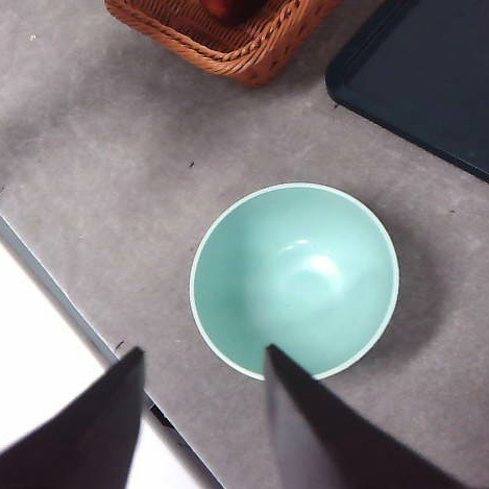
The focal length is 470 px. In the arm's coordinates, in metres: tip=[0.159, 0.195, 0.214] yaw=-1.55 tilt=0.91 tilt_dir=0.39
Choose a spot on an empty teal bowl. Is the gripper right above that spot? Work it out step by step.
Empty teal bowl: pixel (295, 277)
Going straight down, the gripper lands at: (335, 429)
Offset right in the picture ≈ -0.014 m
Offset up in the picture ≈ 0.097 m
Picture right, in the arm's axes = (cos(yaw), sin(yaw)) = (cos(-1.55), sin(-1.55)) = (0.021, -1.000)
Picture up, in the arm's axes = (-sin(yaw), cos(yaw)) = (1.000, 0.021)
Move = offset right × picture right + offset up × picture up = -0.014 × (0.021, -1.000) + 0.097 × (1.000, 0.021) = (0.097, 0.016) m
Target = tip + move = (0.159, 0.195) + (0.097, 0.016) = (0.256, 0.211) m
Distance to move = √(0.097² + 0.016²) = 0.098 m
Lined up (within 0.02 m)? 0.098 ≥ 0.02, so no
